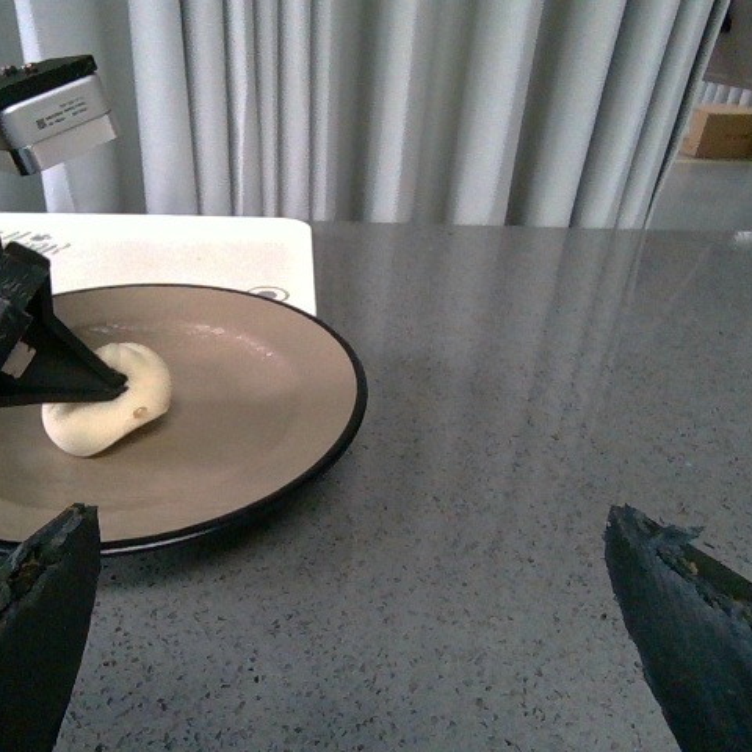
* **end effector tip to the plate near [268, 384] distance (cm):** 23.0
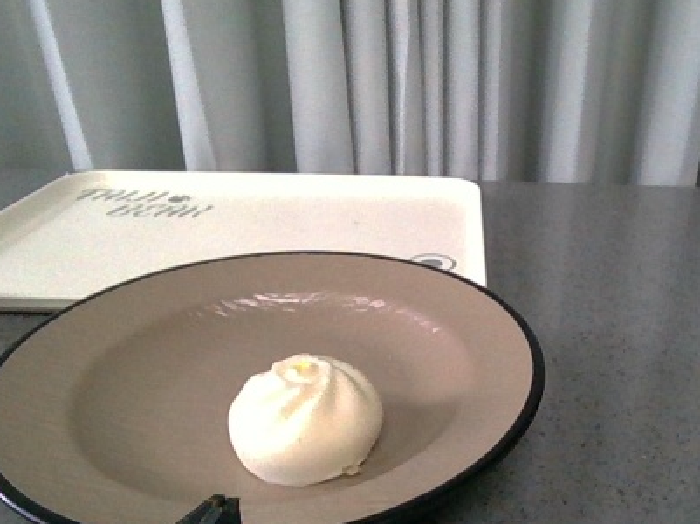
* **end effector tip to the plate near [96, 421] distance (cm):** 23.6
